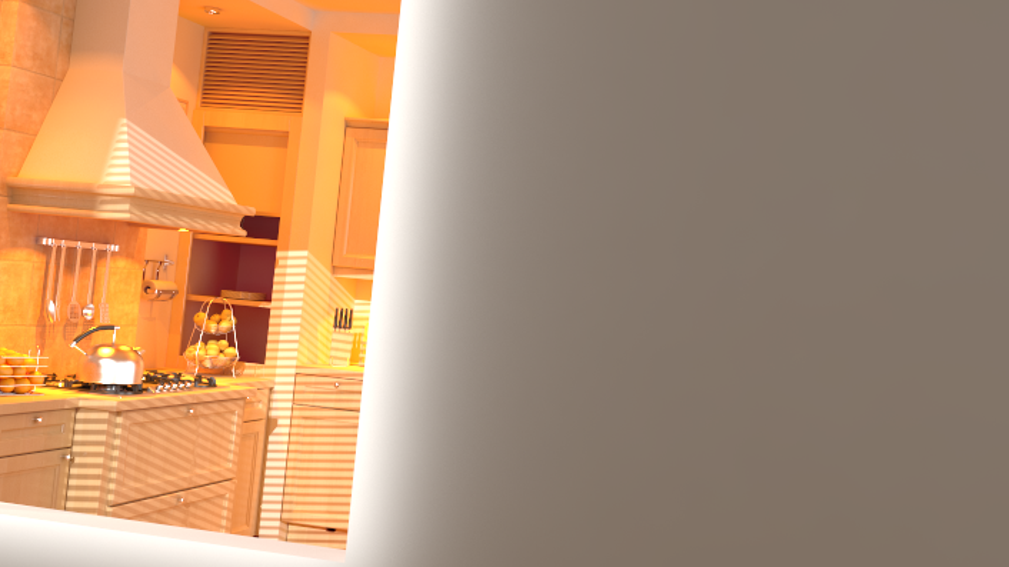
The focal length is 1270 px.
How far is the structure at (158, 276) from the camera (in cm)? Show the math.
Edges: (163, 256), (163, 300)
Real size ~ 20.9 cm
Size in the image = 300 - 256 = 44 px
Distance = focal length * real size / size in the image = 1270 * 20.9 / 44 = 603.2 cm
